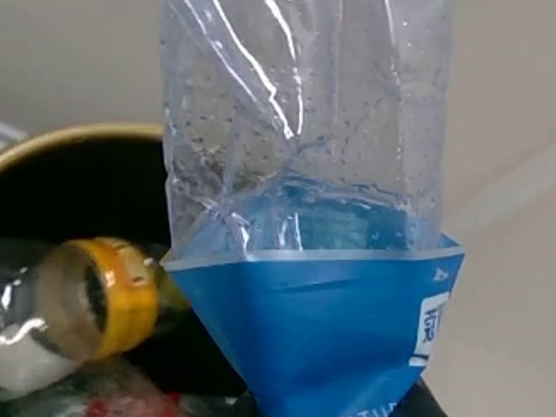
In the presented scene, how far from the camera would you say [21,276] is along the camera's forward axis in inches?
11.96

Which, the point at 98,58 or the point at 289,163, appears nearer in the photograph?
the point at 289,163

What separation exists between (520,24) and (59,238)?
38.1 centimetres

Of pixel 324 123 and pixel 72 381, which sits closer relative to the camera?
pixel 324 123

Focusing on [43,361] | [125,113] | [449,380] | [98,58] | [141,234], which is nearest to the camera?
[43,361]

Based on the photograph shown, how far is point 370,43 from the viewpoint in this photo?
12.3 cm

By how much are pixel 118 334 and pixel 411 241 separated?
23.2cm

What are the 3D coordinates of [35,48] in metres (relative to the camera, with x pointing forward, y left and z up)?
(0.551, 0.181, 0.119)

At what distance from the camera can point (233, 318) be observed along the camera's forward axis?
0.104m

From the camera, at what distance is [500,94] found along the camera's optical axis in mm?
586

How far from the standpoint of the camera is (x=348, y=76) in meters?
0.123

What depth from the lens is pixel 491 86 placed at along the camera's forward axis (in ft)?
1.896

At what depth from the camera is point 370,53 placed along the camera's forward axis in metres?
0.123

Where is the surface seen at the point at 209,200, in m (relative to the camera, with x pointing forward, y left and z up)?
(0.123, 0.012, 0.001)

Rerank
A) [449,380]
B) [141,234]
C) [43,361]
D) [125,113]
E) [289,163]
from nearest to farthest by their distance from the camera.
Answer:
[289,163] < [43,361] < [141,234] < [125,113] < [449,380]

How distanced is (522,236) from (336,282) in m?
0.616

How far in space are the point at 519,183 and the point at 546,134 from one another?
0.223 feet

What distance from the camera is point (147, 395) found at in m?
0.376

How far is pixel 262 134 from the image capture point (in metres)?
0.123

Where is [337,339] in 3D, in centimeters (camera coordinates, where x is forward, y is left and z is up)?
(10.1, -0.9, -2.0)

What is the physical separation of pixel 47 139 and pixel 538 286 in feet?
1.652

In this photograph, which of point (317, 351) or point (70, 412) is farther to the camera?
point (70, 412)

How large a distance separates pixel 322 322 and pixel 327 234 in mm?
18
